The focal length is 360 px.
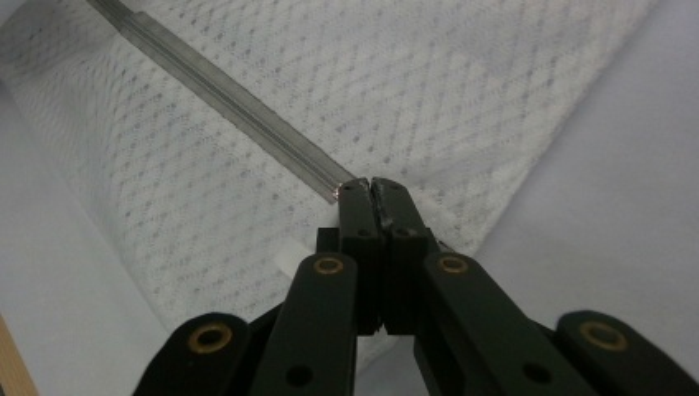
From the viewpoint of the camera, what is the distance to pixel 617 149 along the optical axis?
0.10 m

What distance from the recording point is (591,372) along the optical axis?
5.0 cm

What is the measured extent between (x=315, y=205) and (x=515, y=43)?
0.09 metres

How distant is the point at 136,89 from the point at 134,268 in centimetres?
8.1

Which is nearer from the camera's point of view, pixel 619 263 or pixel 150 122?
pixel 619 263

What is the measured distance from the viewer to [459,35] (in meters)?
0.13

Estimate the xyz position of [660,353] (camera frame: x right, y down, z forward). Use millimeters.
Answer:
(44, 22, 50)

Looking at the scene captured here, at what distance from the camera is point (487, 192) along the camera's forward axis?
110 mm

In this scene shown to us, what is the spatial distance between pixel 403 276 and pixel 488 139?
6.2 cm

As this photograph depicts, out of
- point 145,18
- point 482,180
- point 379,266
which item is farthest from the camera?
point 145,18

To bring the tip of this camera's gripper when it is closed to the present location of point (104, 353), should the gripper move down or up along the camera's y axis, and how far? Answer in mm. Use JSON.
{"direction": "down", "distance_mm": 50}

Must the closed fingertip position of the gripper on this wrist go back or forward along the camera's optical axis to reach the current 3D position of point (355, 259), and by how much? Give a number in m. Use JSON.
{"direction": "back", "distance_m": 0.035}

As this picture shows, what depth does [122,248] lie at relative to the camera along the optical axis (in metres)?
0.14

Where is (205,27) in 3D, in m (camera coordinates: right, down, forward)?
(-0.067, -0.081, 0.167)

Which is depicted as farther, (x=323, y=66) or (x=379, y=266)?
(x=323, y=66)

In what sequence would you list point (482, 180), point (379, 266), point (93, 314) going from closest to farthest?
point (379, 266)
point (482, 180)
point (93, 314)

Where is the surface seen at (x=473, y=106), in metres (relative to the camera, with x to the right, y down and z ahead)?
(0.042, -0.031, 0.120)

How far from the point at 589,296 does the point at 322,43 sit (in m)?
0.13

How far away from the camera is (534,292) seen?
99 millimetres

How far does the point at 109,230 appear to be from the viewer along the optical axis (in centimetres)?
15.0

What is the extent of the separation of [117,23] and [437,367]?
215 millimetres

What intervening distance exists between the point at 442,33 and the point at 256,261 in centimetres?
10.5

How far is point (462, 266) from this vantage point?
0.228 feet

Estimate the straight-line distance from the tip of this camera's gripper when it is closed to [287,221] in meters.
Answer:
0.03

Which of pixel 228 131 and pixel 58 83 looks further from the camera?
pixel 58 83

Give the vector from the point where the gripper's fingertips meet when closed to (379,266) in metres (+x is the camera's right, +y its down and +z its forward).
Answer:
(-0.002, 0.006, -0.035)

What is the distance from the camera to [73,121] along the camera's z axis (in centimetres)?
17.8
